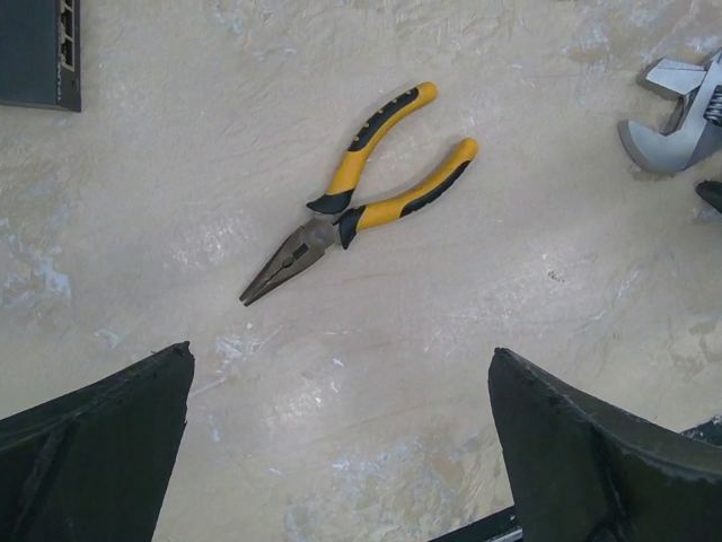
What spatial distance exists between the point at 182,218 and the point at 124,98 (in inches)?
2.83

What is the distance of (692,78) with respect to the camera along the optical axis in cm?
28.4

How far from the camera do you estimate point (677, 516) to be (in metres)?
0.06

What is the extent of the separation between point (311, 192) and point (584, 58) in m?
0.18

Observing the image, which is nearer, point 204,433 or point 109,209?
point 109,209

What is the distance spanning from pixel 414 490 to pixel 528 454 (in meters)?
0.23

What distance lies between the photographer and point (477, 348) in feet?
1.01

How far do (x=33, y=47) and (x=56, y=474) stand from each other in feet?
0.80

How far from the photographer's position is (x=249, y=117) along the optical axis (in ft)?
0.91

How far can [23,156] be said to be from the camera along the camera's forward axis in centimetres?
27.0

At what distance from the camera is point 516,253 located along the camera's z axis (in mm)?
301

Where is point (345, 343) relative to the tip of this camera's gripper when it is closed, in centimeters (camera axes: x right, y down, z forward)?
(-0.3, 2.0, 15.3)

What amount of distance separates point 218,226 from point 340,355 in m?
0.11

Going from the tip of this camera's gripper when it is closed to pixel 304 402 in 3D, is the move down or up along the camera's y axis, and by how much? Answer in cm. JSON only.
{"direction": "down", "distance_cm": 5.7}

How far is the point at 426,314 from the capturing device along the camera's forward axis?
303 millimetres

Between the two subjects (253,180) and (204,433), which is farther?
(204,433)

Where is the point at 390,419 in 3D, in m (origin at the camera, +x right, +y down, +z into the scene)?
(0.019, 0.096, 0.311)

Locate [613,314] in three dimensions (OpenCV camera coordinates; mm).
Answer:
(165, 29, 313)

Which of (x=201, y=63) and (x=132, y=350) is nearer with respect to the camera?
(x=201, y=63)

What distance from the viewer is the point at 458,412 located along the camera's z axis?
0.32m

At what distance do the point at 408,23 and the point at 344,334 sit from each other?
0.610 ft

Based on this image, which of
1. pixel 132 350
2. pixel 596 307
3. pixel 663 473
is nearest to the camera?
pixel 663 473

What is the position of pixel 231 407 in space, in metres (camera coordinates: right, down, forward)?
(-0.080, 0.085, 0.301)

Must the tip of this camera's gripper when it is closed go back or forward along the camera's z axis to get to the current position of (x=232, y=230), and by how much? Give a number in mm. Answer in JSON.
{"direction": "forward", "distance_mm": 137}

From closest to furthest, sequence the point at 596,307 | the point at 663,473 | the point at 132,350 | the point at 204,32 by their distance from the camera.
1. the point at 663,473
2. the point at 204,32
3. the point at 132,350
4. the point at 596,307

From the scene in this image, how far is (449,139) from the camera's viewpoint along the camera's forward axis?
28.8 cm

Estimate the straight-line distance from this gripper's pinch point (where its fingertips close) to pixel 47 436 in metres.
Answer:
0.08
